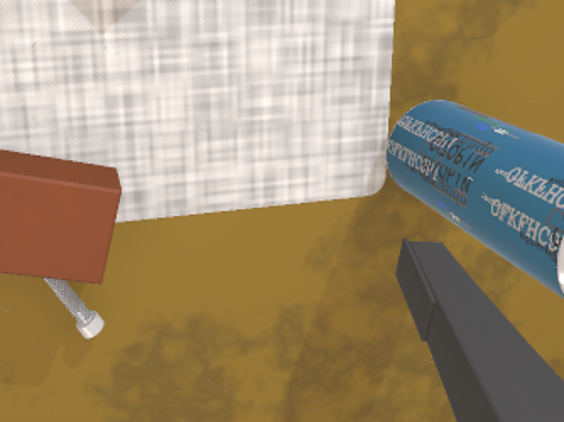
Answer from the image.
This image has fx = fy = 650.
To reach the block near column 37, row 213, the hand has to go left.
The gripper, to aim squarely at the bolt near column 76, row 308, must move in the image down.
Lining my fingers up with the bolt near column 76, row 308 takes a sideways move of 6.0 centimeters left.
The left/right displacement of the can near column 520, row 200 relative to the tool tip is 12.2 centimeters right.
